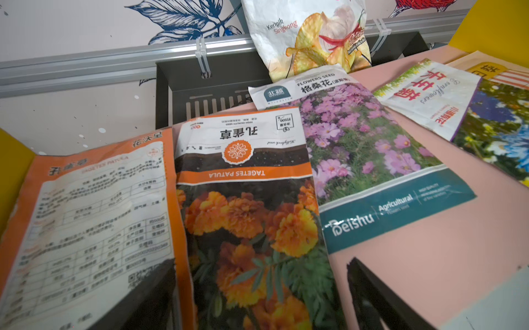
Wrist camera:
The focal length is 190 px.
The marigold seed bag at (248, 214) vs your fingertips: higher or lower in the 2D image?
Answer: The marigold seed bag at (248, 214) is higher in the 2D image.
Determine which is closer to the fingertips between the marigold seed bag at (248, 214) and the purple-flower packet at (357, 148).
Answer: The marigold seed bag sits closer.
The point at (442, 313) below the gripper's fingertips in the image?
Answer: Yes.
